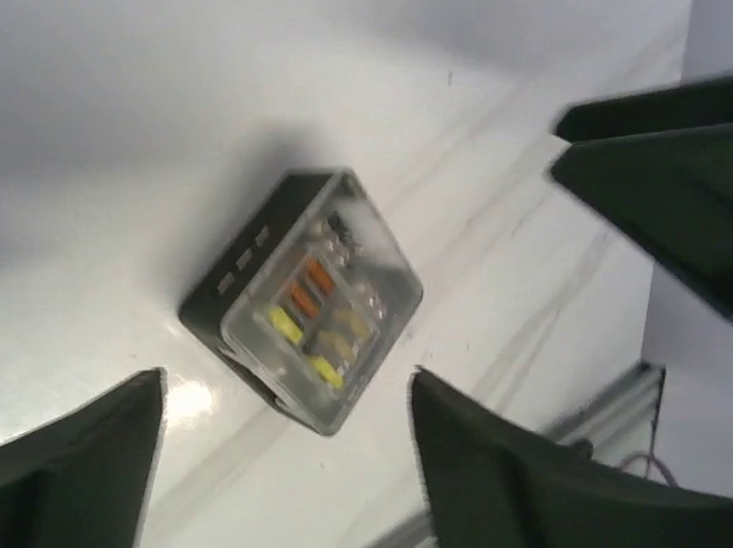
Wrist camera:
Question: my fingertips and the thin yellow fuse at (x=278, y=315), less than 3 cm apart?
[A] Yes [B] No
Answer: [B]

